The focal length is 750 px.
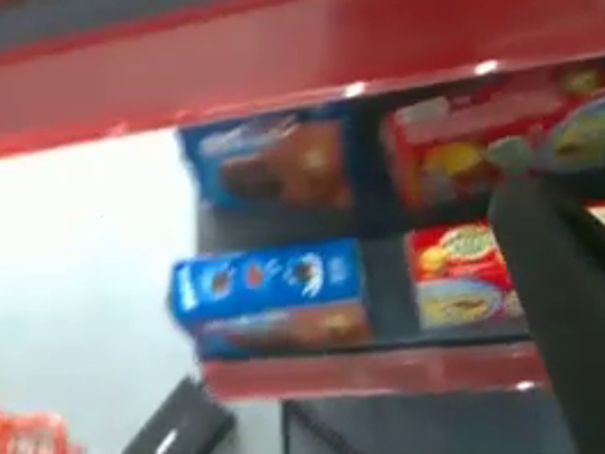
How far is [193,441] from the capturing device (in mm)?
980

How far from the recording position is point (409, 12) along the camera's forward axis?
0.738ft

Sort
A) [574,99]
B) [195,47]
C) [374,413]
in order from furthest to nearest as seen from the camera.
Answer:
1. [374,413]
2. [574,99]
3. [195,47]

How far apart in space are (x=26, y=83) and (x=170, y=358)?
2.886ft

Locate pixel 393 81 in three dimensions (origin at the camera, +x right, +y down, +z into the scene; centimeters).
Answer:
(2.6, -4.4, 24.0)

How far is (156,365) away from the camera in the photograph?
1.078 meters

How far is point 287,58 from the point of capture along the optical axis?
234mm

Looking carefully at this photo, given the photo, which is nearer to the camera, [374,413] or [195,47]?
[195,47]

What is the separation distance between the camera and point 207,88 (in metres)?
0.241

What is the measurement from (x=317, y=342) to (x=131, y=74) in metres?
0.346

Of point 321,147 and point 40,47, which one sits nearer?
point 40,47

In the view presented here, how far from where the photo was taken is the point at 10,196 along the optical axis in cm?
133.3

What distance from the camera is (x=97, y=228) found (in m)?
1.263

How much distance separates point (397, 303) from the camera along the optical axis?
55.8 centimetres

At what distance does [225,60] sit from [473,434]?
759 millimetres

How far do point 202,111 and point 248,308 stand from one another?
27.6 centimetres

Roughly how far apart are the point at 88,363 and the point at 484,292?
74.8cm

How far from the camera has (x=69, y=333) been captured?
3.697 ft

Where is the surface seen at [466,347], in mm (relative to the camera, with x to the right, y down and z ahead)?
(108, 82, 547)

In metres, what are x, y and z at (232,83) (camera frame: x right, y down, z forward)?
(-0.022, -0.045, 0.240)

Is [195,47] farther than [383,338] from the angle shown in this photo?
No

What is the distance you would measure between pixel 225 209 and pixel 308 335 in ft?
0.465

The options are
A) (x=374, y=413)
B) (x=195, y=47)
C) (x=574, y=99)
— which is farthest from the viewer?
(x=374, y=413)
